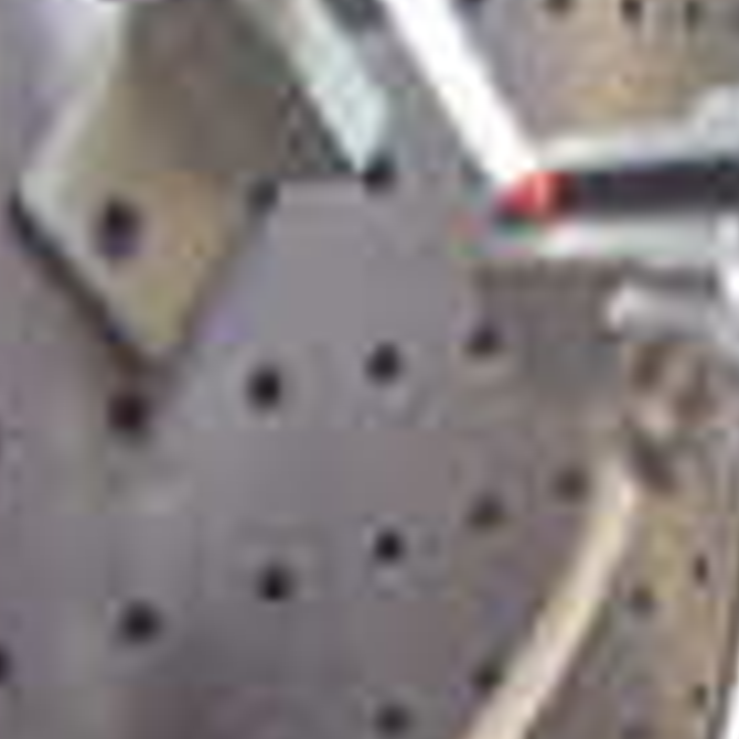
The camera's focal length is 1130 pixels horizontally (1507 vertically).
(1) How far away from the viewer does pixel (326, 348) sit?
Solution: About 18.6 centimeters.
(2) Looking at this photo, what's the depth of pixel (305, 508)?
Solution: About 18.5 centimeters.
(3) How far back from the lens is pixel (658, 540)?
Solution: About 25.1 centimeters.
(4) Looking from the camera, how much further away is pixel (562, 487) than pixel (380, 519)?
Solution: About 4.1 centimeters.
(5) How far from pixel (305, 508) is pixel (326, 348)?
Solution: About 2.0 centimeters.
